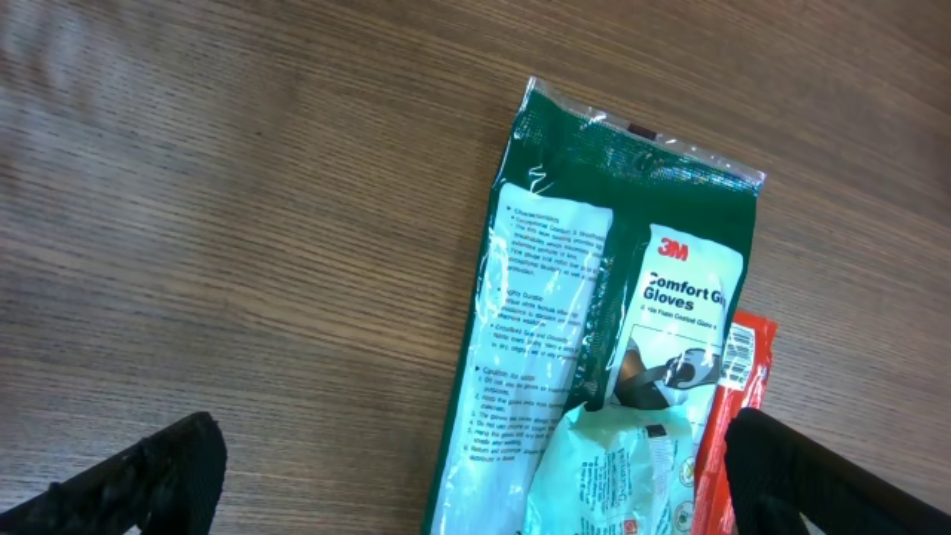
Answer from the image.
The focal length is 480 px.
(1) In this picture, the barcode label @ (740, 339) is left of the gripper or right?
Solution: Hmm, right.
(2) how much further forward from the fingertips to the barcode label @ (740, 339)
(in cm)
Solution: 12.8 centimeters more.
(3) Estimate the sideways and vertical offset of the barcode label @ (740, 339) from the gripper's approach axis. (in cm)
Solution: It's 13.1 centimeters to the right and 6.4 centimeters down in the gripper's frame.
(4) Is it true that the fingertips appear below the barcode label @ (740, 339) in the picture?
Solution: Yes.
